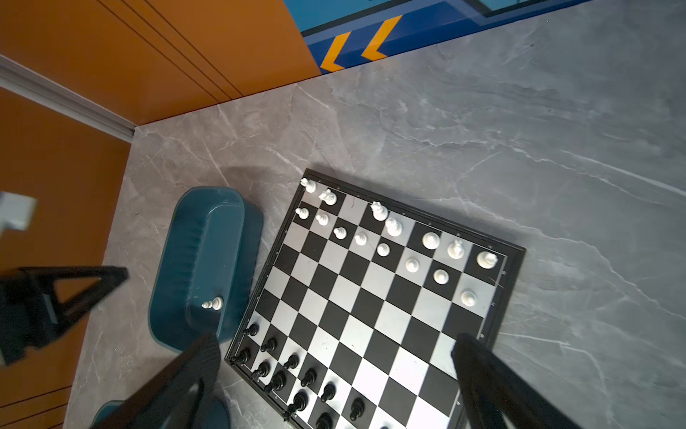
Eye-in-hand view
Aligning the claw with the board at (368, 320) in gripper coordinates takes 46 mm right and 179 mm down.
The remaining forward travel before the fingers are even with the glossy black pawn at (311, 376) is 130 mm.
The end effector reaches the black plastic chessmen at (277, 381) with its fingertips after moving 77 mm left, 265 mm down and 135 mm forward.
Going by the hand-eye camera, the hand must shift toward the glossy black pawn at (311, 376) down.
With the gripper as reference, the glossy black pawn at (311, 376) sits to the left.
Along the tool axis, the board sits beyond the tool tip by 158 mm.
